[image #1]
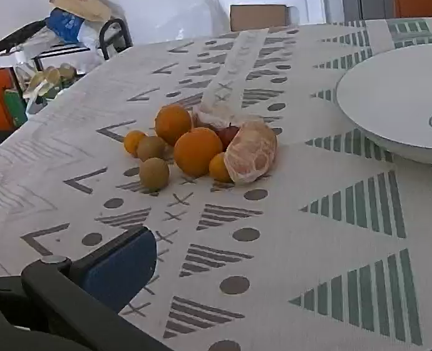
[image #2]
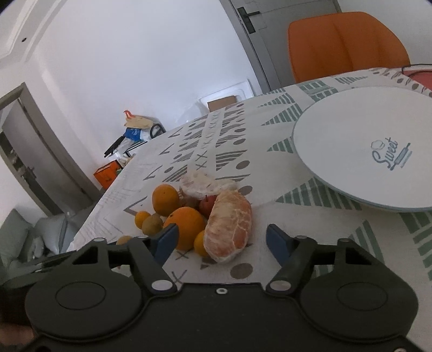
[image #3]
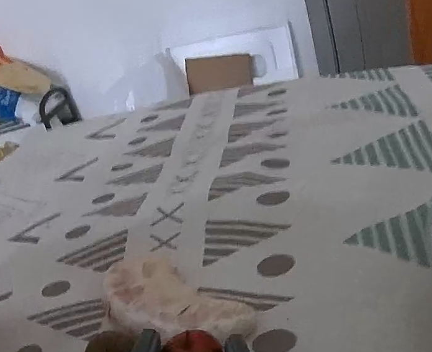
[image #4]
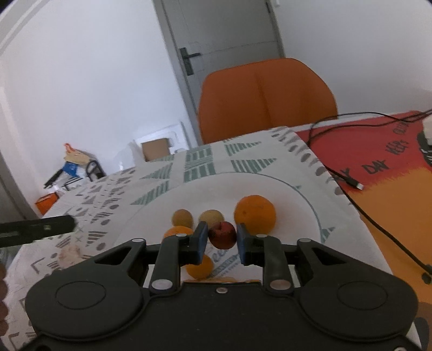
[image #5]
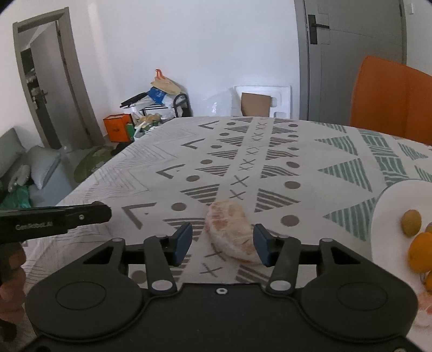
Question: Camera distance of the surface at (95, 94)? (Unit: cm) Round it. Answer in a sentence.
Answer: The distance from the camera to the surface at (95, 94) is 202 centimetres.

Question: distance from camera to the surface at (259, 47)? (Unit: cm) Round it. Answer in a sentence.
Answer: The camera depth at the surface at (259, 47) is 127 centimetres.

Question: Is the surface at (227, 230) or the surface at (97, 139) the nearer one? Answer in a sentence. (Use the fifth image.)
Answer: Between the surface at (227, 230) and the surface at (97, 139), the one closer to the camera is the surface at (227, 230).

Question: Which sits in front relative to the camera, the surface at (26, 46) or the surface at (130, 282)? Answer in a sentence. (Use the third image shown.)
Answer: Looking at the surface at (26, 46) and the surface at (130, 282), what sits nearer the lens is the surface at (130, 282).

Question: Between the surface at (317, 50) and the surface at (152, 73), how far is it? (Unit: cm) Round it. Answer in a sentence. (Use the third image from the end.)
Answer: The vector from the surface at (152, 73) to the surface at (317, 50) has a length of 58 centimetres.

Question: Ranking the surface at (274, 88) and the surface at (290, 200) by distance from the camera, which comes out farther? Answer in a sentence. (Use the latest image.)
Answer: Of the two, the surface at (274, 88) and the surface at (290, 200), the farther is the surface at (274, 88).

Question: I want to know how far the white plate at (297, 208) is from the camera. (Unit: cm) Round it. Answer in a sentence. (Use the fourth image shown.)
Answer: The white plate at (297, 208) is at a depth of 18 centimetres.

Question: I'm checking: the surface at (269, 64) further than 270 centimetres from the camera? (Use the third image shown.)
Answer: no

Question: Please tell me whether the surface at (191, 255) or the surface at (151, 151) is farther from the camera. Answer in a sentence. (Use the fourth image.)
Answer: As for the surface at (191, 255) and the surface at (151, 151), the farther away is the surface at (151, 151).

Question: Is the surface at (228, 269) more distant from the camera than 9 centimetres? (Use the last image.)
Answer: yes

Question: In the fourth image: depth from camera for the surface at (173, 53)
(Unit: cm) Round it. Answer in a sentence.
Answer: The distance between the lens and the surface at (173, 53) is 130 centimetres.

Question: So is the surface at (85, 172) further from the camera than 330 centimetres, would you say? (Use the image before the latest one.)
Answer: no

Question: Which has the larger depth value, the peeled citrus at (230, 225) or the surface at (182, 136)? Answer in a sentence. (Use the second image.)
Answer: When the peeled citrus at (230, 225) and the surface at (182, 136) are compared by camera distance, the farther is the surface at (182, 136).

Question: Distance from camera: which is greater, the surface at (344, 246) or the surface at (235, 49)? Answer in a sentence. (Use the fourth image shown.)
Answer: Comparing the surface at (235, 49) and the surface at (344, 246), the more distant object is the surface at (235, 49).

